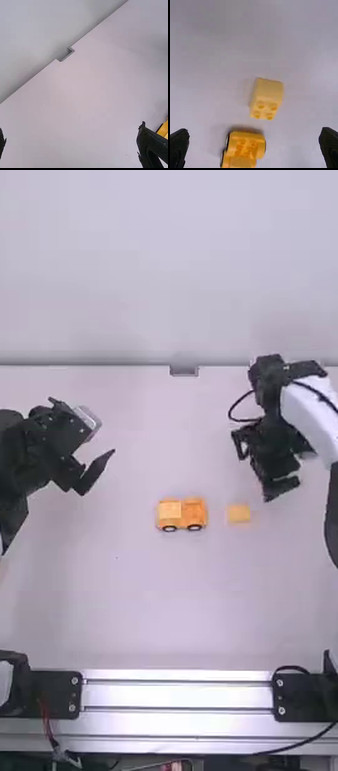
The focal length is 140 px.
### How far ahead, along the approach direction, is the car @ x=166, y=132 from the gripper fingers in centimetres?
around 10.4 cm

